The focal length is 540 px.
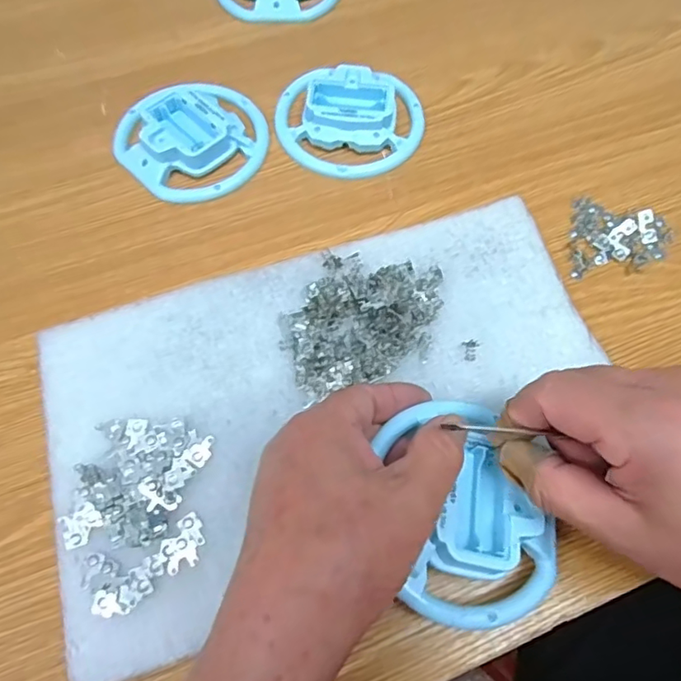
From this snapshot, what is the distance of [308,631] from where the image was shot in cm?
17.5

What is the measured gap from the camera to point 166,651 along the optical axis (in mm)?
248

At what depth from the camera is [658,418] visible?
0.628 ft

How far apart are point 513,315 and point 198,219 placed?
20.9cm

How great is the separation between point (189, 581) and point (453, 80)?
15.16 inches

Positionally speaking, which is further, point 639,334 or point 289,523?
point 639,334

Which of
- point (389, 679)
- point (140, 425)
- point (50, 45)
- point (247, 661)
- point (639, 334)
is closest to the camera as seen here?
point (247, 661)

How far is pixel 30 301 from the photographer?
329mm

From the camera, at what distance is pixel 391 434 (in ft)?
0.886

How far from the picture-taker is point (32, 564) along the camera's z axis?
0.273m

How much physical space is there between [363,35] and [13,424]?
1.254 feet

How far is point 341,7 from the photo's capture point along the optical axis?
454 millimetres

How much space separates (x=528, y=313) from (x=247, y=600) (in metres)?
0.225

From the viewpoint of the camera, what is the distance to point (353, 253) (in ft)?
1.086

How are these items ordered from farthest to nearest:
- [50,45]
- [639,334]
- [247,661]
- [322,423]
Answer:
[50,45] > [639,334] > [322,423] > [247,661]

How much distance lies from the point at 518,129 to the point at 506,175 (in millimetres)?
44

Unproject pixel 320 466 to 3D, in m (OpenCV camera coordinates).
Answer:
(-0.008, 0.048, 0.208)

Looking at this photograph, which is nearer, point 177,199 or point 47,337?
point 47,337

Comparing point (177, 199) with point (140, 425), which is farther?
point (177, 199)

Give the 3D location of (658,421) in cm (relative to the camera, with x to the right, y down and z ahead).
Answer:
(11.2, 2.9, 19.1)

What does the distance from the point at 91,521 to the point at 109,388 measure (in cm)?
7.0

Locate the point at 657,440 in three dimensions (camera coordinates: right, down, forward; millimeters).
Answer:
(111, 35, 190)

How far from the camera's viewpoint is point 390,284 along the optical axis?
0.317m
